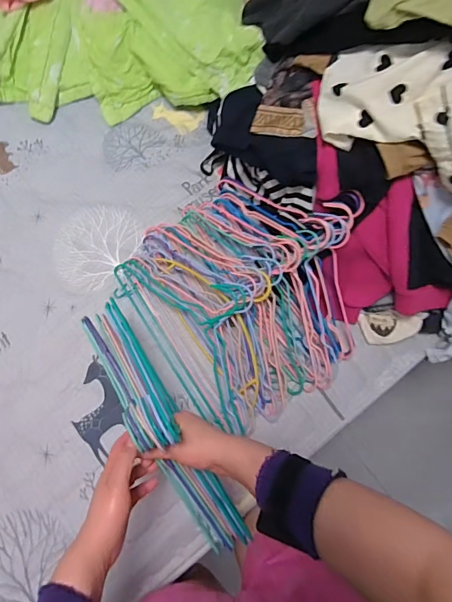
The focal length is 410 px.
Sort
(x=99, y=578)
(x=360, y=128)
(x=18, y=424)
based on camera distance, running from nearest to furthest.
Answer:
(x=99, y=578) < (x=360, y=128) < (x=18, y=424)

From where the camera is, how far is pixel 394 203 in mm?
696

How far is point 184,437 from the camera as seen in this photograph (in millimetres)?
524

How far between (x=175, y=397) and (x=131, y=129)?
0.593 meters

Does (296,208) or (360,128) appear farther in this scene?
(296,208)

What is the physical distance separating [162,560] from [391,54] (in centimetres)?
90.2

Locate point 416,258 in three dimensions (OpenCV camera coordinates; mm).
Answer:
(302, -81, 728)

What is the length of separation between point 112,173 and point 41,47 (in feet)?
1.089

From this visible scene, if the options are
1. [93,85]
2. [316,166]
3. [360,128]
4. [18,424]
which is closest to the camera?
[360,128]

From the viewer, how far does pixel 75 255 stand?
2.670ft

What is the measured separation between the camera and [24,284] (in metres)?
0.787

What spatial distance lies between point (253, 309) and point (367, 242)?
22.8 centimetres

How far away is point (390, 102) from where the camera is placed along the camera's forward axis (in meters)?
0.596

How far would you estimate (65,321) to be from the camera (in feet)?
2.611

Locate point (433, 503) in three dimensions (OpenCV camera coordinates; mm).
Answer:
(609, 602, 1468)

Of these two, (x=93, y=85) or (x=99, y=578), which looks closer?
(x=99, y=578)

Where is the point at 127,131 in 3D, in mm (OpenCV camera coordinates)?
(-233, -396, 871)

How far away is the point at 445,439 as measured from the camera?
1465mm

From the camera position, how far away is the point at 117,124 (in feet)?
2.849

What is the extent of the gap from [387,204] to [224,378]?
0.408 metres

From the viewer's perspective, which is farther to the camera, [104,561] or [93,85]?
[93,85]

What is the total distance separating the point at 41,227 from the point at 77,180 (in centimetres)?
13.1

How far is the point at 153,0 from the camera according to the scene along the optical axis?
811mm
